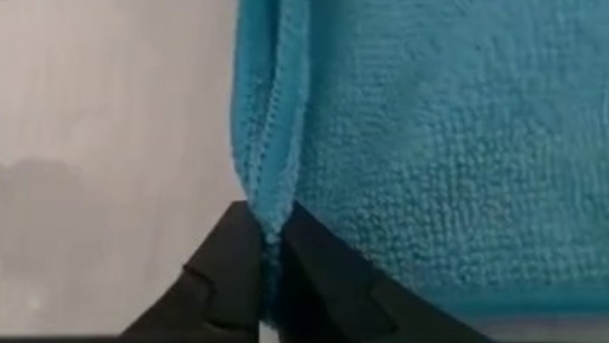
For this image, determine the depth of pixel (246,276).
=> roughly 0.073 m
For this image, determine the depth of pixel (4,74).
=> roughly 0.169 m
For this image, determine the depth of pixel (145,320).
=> roughly 0.061 m
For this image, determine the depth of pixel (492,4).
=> roughly 0.120 m
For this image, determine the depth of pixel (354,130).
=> roughly 0.121 m
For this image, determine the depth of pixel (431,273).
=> roughly 0.112 m
